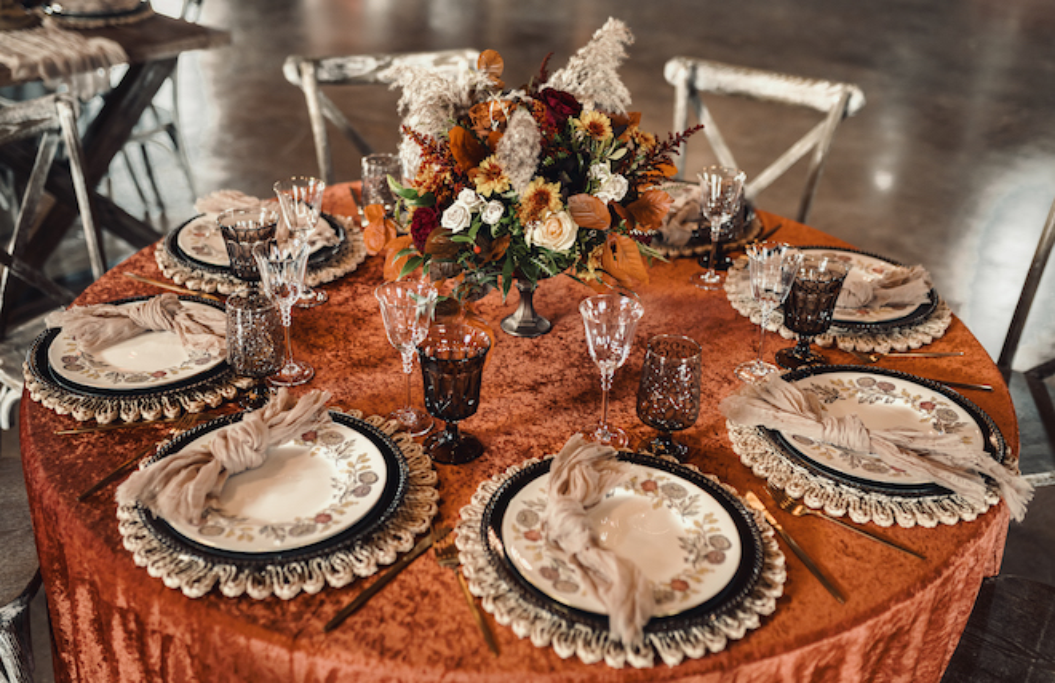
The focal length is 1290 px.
To pick up the table centerpiece arrangement at (529, 176), how wide is it across?
roughly 1.4 feet
The beaded charger plate at (643, 527) and the floral print plate at (638, 535): which is the larger item?
the beaded charger plate
Give an estimate of the overall length of the knotted linen napkin at (883, 443).
roughly 1.3 feet
How far is the stemmed glass at (406, 336) from me, looking through this camera?
roughly 5.6 feet
What's the span of the stemmed glass at (406, 336) along its longest direction?
roughly 0.7 feet
